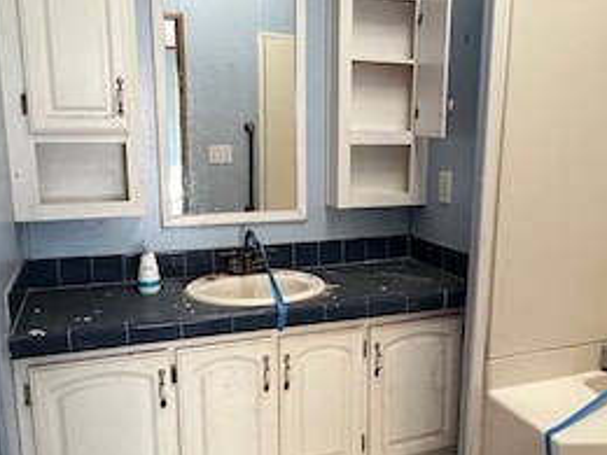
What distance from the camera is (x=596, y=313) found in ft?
6.32

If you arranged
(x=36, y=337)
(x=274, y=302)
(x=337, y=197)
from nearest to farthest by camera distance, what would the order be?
(x=36, y=337)
(x=274, y=302)
(x=337, y=197)

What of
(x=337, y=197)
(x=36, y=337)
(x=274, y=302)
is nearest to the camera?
(x=36, y=337)

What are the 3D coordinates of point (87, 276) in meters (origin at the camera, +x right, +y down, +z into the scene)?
(-0.77, 0.18, 2.11)

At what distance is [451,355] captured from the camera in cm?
209

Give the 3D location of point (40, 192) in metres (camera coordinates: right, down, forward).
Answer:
(-0.88, -0.11, 2.01)

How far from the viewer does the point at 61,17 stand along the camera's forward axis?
1.86 meters

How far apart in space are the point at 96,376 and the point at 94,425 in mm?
154

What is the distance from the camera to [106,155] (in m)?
2.07

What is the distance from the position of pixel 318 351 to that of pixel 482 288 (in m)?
0.59

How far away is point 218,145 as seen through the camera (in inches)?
86.2

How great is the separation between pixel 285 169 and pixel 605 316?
132cm

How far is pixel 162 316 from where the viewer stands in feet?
5.87

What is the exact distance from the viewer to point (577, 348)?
192cm

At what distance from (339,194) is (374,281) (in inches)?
14.5

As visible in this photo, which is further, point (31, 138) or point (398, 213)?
point (398, 213)

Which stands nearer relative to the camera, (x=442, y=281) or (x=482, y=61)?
(x=482, y=61)

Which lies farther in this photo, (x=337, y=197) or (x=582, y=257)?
(x=337, y=197)

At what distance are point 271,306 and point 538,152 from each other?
99 cm

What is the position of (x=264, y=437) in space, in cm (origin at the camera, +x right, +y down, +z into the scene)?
(-12, 72, 191)

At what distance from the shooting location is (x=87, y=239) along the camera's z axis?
2.11 m

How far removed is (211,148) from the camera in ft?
7.16

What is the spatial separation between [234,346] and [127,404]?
359mm
